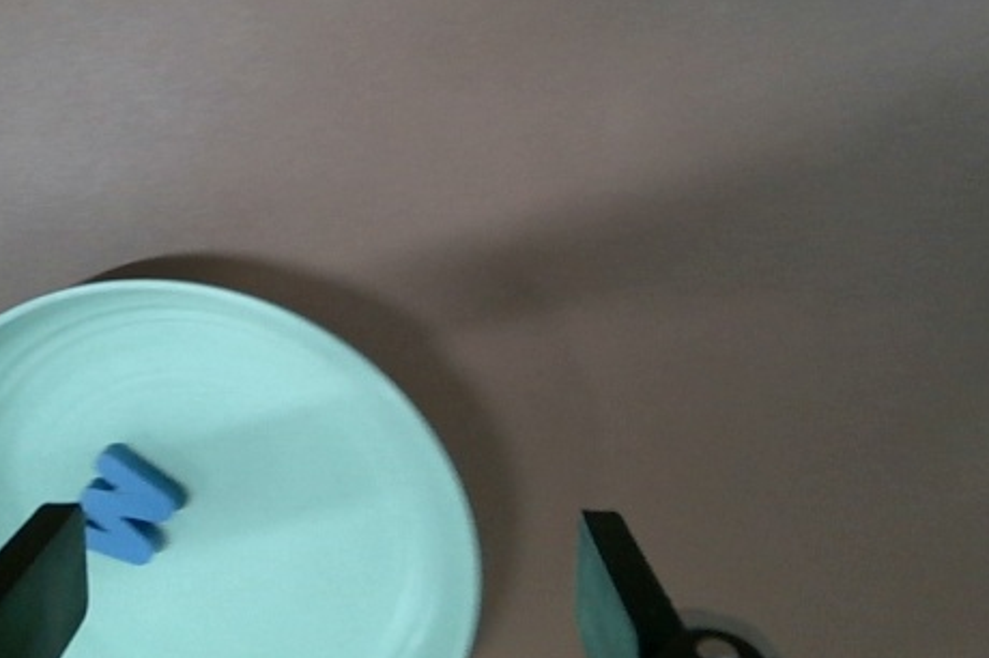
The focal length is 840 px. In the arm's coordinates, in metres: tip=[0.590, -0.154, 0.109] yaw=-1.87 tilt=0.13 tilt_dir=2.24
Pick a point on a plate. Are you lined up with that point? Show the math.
Plate: pixel (304, 609)
Spot straight below the gripper: (373, 380)
Error right in the image: about -0.028 m
Error up in the image: about -0.093 m
Image right, in the arm's axes = (cos(yaw), sin(yaw)) = (cos(-1.87), sin(-1.87)) = (-0.295, -0.956)
Image up, in the arm's axes = (-sin(yaw), cos(yaw)) = (0.956, -0.295)
Move = error right * image right + error up * image up = -0.028 * (-0.295, -0.956) + (-0.093) * (0.956, -0.295) = (-0.081, 0.054) m
Target = tip + move = (0.590, -0.154) + (-0.081, 0.054) = (0.509, -0.100) m
Distance to move = sqrt((-0.081)^2 + 0.054^2) = 0.097 m
Lined up (within 0.02 m)? 0.097 >= 0.02, so no
